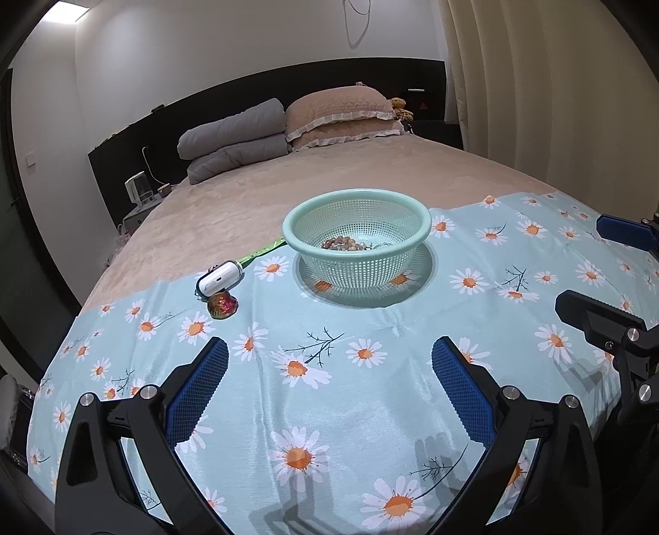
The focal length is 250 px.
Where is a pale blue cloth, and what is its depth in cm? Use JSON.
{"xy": [330, 395], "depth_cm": 22.5}
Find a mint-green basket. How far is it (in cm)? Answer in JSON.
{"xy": [356, 243], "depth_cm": 43.3}
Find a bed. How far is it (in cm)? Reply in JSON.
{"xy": [264, 197], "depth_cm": 71.3}
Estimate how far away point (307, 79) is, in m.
1.398
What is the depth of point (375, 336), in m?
0.278
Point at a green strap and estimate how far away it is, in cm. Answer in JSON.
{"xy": [264, 250], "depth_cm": 44.8}
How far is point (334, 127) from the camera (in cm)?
131.6
